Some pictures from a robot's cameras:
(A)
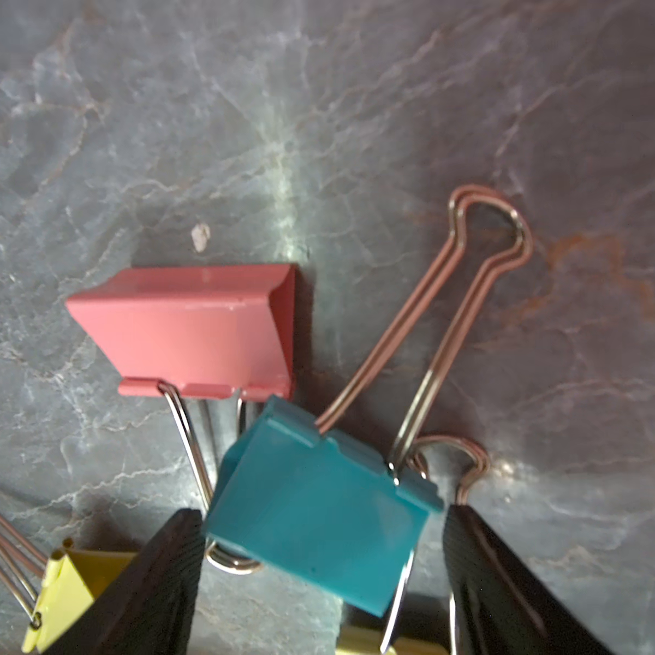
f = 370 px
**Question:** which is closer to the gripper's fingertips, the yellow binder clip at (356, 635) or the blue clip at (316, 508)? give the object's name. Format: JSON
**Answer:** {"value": "blue clip"}

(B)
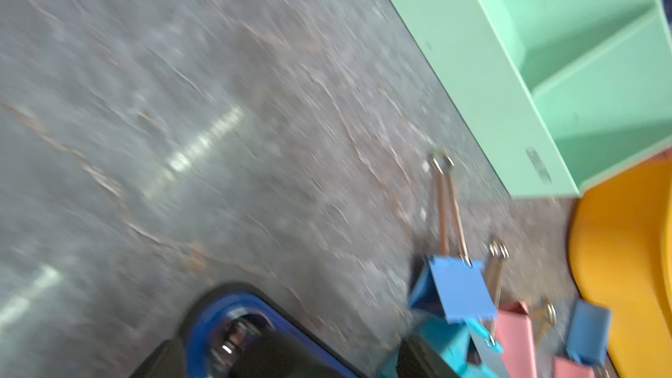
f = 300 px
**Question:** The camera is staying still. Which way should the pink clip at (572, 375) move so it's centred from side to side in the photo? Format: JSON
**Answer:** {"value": "left"}

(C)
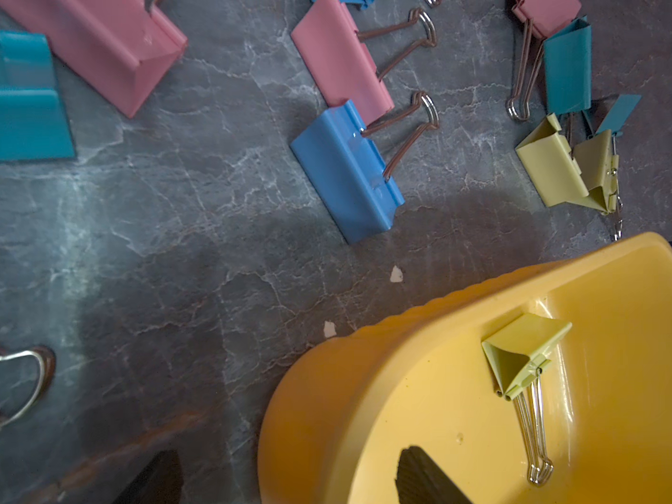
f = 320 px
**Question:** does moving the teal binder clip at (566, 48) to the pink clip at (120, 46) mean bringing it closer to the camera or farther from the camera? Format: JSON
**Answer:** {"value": "closer"}

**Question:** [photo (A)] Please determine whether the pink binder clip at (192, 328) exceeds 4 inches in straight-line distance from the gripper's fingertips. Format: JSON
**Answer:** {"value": false}

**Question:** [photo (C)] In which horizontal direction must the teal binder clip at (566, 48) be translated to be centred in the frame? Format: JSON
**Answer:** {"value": "left"}

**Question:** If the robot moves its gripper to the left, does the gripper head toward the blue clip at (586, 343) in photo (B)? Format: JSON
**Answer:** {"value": false}

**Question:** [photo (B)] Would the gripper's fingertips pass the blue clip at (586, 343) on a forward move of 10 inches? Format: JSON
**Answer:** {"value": true}

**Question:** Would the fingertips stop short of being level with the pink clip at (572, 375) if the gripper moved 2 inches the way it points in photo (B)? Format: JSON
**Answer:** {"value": true}

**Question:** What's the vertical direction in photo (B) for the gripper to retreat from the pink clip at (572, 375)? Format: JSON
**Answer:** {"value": "up"}

